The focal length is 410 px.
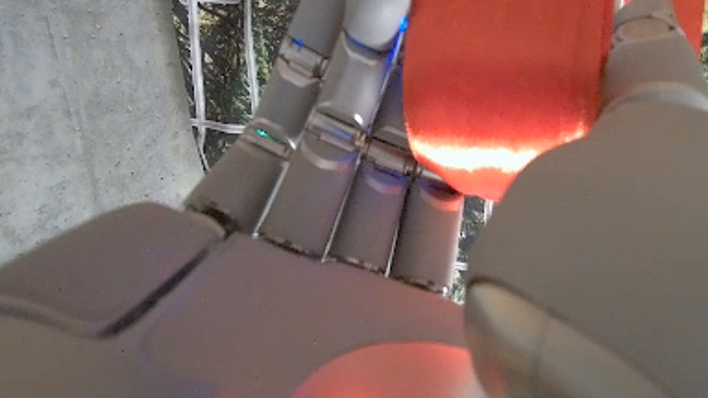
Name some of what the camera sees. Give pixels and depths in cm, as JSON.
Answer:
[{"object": "flat ribbon", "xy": [516, 4], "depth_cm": 8.2}]

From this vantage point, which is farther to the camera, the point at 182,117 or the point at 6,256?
the point at 182,117

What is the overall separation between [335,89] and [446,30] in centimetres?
3.1

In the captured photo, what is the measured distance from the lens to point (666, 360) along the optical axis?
0.040 meters

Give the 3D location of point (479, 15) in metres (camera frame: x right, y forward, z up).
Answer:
(0.029, 0.087, 0.038)

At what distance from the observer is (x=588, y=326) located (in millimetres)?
43

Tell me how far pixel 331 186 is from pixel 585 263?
0.069m

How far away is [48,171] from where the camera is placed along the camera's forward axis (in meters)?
0.644

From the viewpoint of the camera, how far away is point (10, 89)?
586 mm

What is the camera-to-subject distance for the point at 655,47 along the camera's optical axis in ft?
0.245

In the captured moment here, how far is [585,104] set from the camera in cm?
7.9

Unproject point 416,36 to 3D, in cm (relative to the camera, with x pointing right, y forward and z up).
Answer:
(1.5, 9.6, 3.6)

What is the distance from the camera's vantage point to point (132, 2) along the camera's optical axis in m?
0.724

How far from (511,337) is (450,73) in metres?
0.062

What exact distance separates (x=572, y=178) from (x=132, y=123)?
818 mm

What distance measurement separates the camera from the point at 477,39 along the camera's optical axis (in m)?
0.088

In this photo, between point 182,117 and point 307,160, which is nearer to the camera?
point 307,160

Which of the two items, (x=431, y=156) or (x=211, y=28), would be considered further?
(x=211, y=28)
